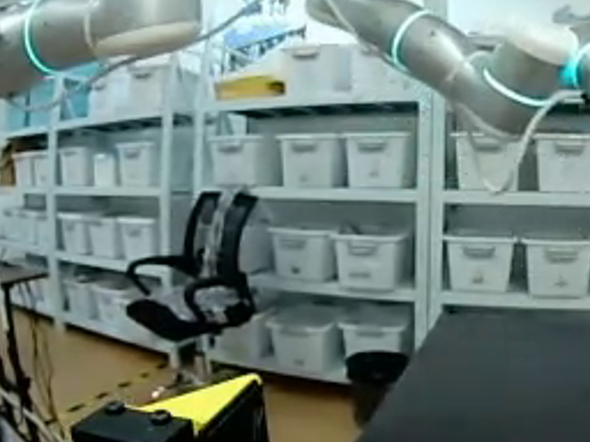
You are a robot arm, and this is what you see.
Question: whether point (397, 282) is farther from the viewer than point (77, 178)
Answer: No

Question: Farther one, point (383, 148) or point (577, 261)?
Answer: That's point (383, 148).

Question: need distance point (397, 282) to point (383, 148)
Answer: About 0.56m apart.

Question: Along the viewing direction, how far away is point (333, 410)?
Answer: 2.02m.

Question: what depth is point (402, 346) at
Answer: That's 2.05m.

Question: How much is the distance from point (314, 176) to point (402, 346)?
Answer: Best guess: 0.84m.

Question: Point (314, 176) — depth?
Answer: It's 2.15m away.

